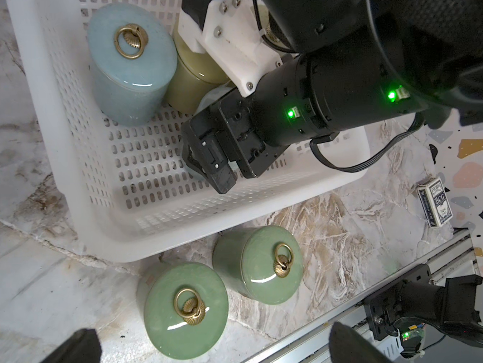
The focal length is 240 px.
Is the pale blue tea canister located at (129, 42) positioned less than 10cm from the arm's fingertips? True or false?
false
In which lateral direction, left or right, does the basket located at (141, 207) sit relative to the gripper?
left
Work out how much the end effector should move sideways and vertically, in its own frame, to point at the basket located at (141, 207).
left by 8.9cm and down by 5.0cm
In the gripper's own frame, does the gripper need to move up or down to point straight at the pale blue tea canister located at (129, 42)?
up
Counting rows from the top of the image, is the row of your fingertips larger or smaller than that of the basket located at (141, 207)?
larger
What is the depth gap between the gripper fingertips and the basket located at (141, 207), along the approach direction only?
~19.4cm
